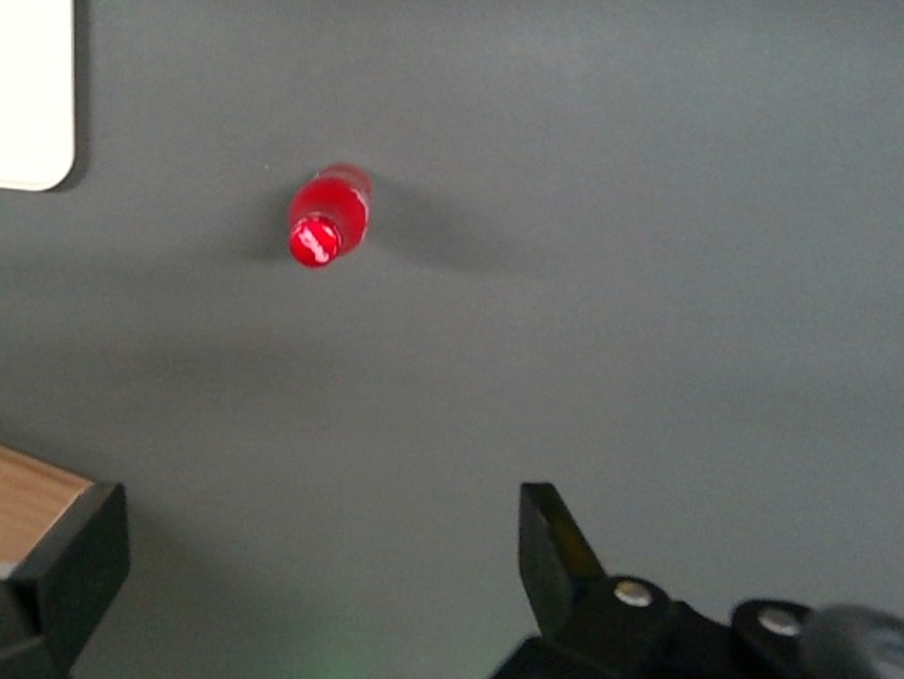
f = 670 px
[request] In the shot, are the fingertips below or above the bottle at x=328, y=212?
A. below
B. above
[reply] A. below
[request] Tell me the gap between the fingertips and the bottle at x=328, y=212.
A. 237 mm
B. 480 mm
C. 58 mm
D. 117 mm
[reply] A. 237 mm
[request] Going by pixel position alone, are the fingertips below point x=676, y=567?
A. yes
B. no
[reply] B. no
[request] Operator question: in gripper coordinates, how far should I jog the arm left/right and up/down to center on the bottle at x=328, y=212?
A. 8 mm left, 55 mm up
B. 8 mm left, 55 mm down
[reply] A. 8 mm left, 55 mm up
